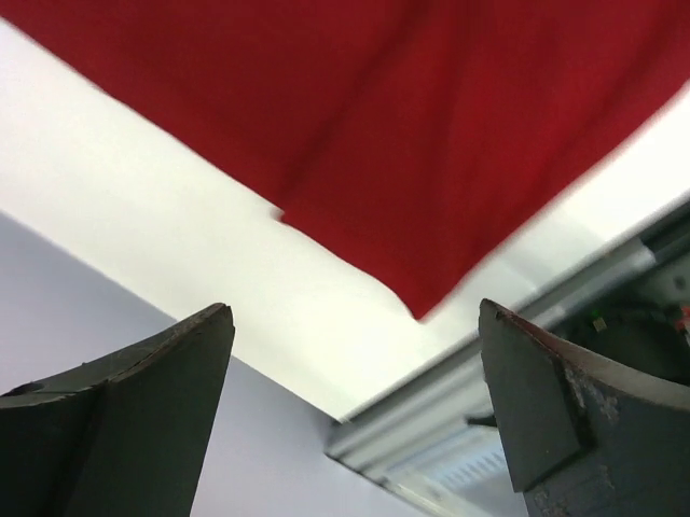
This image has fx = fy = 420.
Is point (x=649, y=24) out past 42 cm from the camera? no
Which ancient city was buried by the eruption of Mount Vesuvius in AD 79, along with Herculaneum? Pompeii
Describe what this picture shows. A tilted, blurry view shows dark red cloth on a white surface, with two dark gripper fingers at the bottom corners, a plain grey area at the lower left and a metallic-looking frame at the lower right.
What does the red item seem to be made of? It seems to be made of soft fabric.
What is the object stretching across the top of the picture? It is a piece of dark red material that looks like cloth.
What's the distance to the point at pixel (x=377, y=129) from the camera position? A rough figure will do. 24 cm
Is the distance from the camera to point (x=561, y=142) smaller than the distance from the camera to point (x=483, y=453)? yes
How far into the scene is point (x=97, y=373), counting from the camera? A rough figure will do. 8 cm
